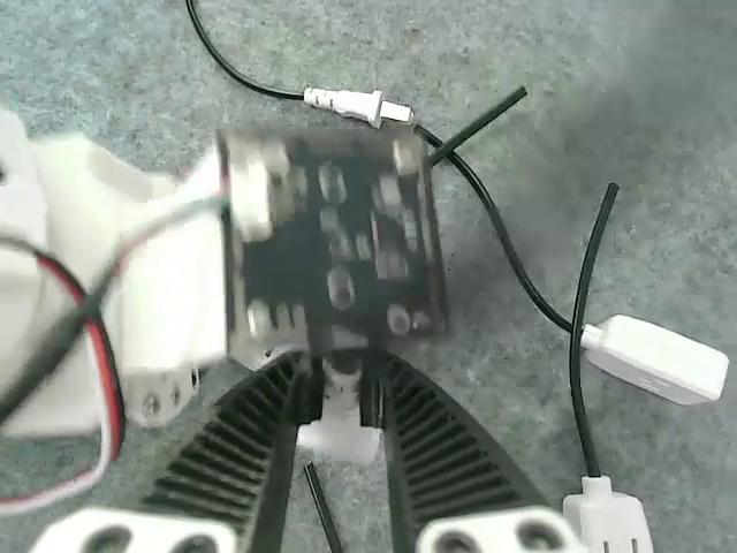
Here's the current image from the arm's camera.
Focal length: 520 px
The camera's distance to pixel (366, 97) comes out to 0.246 m.
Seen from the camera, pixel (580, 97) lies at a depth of 0.283 m.
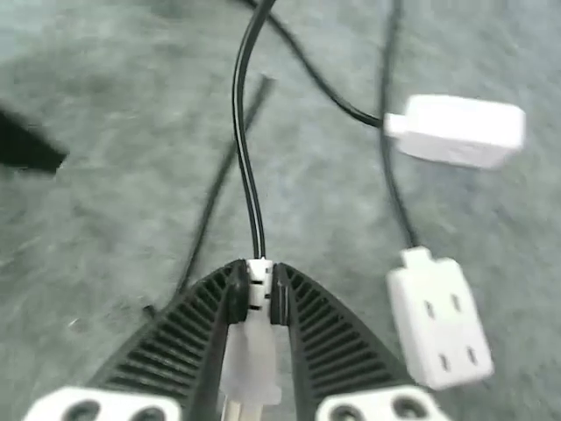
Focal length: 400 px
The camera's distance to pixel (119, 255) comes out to 0.177 m.
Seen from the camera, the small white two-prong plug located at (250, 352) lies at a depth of 0.125 m.
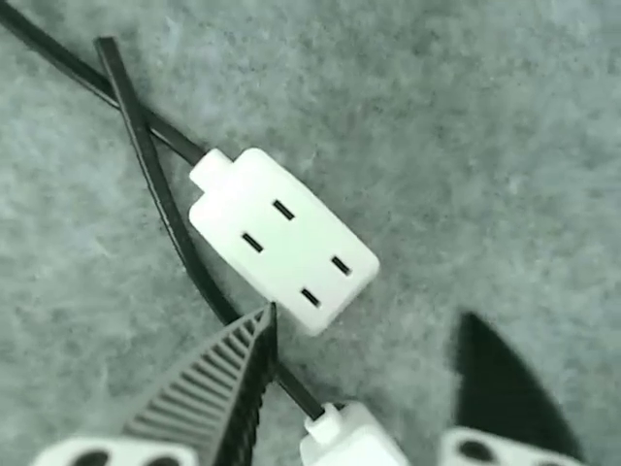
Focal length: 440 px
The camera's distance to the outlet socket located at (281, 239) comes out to 0.114 m.
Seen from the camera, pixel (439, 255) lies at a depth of 0.129 m.
